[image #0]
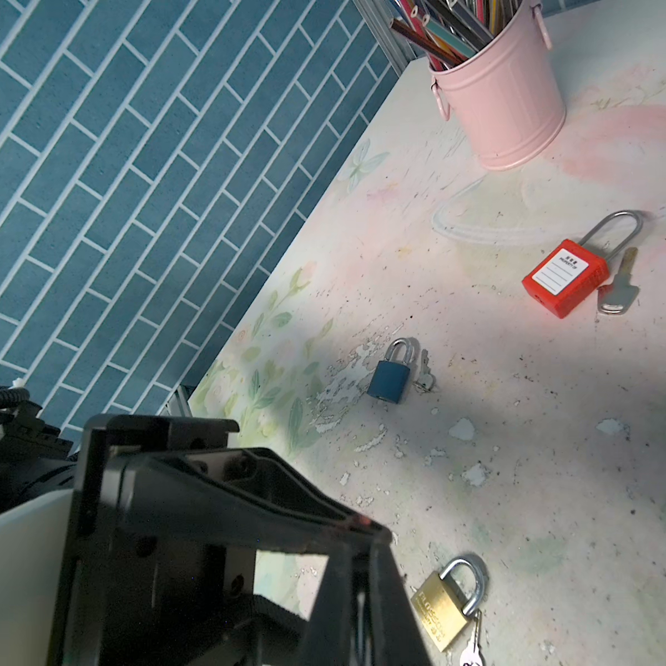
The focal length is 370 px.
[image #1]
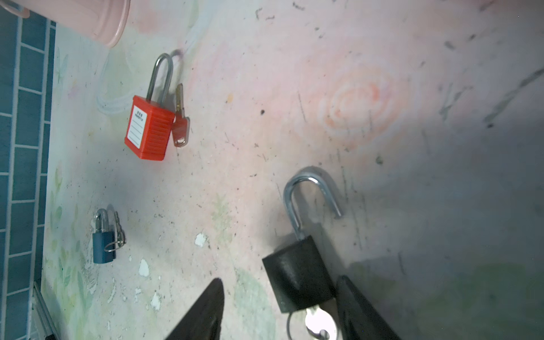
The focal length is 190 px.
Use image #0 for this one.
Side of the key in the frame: right.
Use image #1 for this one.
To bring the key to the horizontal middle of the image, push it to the right.
